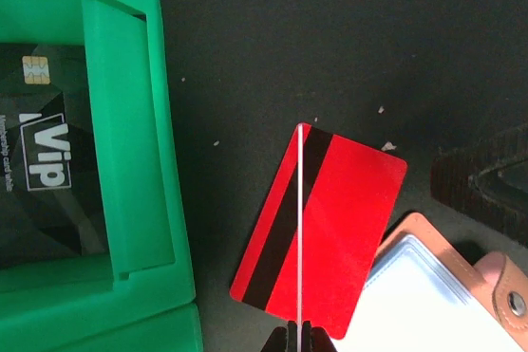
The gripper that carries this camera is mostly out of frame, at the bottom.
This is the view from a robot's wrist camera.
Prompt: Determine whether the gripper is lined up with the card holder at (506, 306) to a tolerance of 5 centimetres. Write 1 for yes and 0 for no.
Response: 0

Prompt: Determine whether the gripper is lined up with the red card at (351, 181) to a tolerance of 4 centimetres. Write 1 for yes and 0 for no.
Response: 1

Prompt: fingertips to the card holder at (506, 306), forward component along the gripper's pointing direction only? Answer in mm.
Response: 47

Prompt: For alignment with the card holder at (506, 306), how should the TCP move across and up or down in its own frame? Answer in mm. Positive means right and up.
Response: [82, -25]

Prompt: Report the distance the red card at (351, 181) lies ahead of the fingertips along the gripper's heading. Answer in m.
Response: 0.088

